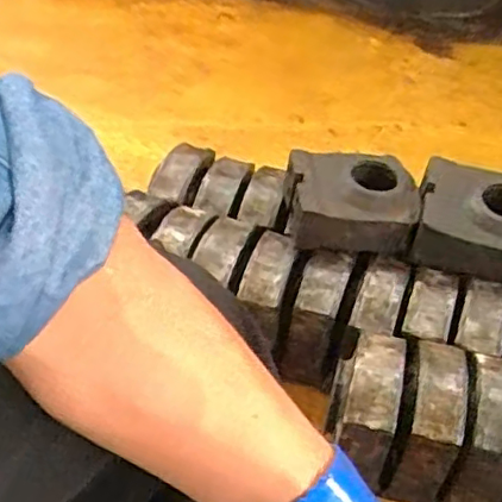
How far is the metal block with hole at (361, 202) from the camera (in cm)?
103.5
